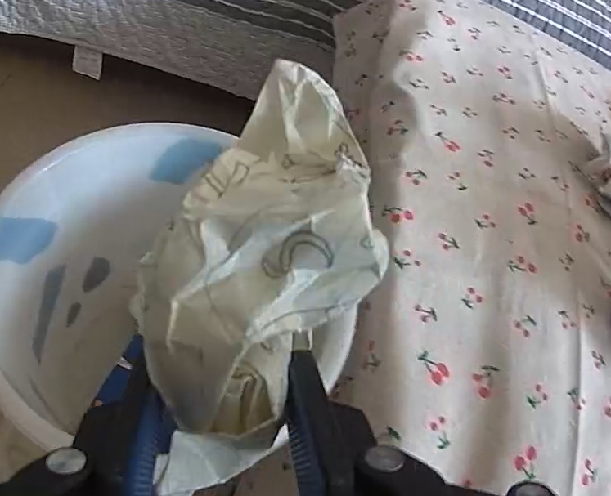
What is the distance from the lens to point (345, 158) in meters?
0.114

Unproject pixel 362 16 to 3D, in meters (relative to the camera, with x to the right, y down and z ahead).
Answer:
(0.062, -0.223, 0.453)

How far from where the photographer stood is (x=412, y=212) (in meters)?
0.269

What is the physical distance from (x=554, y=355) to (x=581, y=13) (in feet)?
1.375

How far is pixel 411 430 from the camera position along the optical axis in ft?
0.659

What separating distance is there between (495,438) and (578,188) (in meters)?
0.200

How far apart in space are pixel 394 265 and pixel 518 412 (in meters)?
0.096

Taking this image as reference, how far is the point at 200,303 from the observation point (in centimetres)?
9.2

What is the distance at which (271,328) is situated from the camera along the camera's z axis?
97mm

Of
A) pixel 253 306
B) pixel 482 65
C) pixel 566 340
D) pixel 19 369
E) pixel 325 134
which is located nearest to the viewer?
pixel 253 306

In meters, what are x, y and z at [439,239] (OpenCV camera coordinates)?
(0.072, -0.004, 0.265)

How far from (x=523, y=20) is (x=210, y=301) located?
513 millimetres

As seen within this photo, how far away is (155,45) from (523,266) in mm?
499

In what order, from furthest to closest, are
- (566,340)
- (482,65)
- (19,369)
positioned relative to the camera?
(482,65)
(566,340)
(19,369)

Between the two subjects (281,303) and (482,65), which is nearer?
(281,303)

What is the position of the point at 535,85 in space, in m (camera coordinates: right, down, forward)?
(0.196, -0.132, 0.374)

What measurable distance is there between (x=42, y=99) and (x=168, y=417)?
0.689m

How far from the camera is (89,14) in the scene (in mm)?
532

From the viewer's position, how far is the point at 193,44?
0.556 m

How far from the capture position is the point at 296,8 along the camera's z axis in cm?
49.4

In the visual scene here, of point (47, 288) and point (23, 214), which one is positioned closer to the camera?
point (23, 214)

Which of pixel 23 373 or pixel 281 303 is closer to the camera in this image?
pixel 281 303

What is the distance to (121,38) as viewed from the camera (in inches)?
22.09
